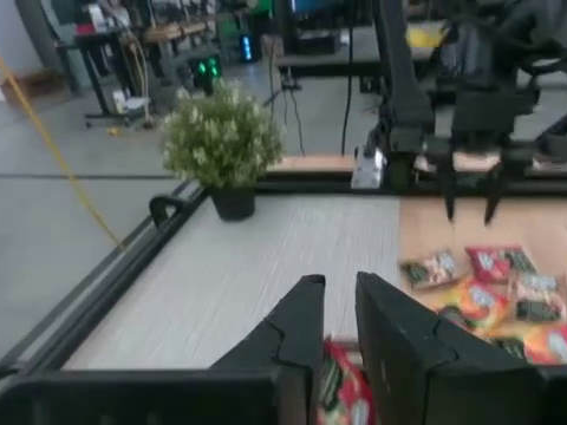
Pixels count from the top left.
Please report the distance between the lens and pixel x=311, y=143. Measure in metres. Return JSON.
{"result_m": 3.04}
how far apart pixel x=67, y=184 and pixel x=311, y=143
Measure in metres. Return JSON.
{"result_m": 2.02}
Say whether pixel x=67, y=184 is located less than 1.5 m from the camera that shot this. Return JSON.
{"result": false}
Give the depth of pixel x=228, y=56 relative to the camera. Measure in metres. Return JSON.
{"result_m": 5.26}
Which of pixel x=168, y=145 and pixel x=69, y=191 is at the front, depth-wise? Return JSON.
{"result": "pixel x=168, y=145"}
